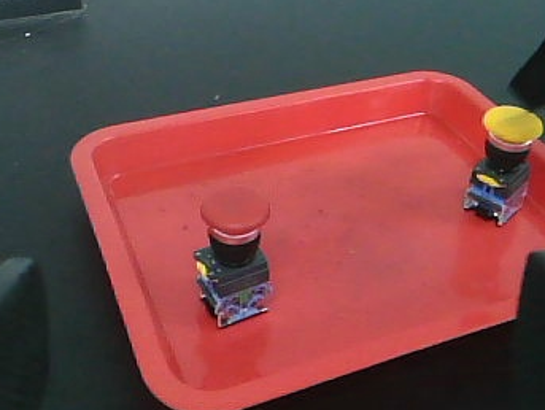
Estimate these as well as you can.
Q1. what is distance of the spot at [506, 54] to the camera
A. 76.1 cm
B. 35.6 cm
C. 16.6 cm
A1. A

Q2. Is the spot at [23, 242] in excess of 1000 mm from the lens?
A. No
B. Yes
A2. A

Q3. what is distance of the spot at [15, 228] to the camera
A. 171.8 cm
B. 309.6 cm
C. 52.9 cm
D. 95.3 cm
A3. C

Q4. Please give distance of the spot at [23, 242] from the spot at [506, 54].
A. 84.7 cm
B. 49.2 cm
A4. B

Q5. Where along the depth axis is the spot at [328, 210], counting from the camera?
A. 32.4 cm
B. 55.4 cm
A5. B

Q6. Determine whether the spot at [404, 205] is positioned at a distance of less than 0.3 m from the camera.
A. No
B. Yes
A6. A

